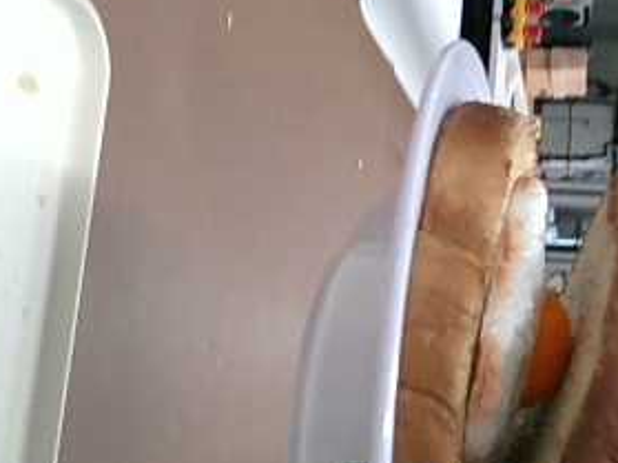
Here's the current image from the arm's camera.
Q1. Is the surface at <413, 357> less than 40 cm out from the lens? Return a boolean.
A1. True

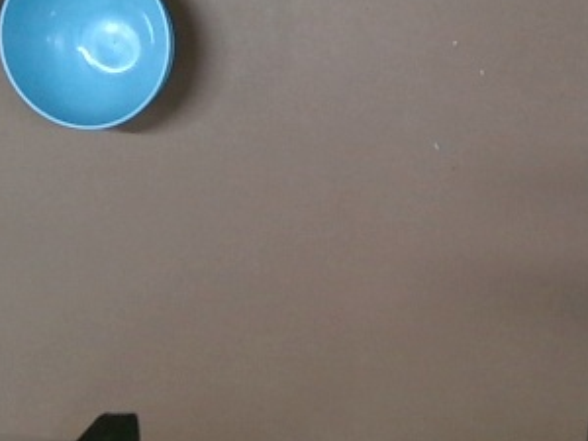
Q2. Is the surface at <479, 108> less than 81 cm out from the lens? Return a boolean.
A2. True

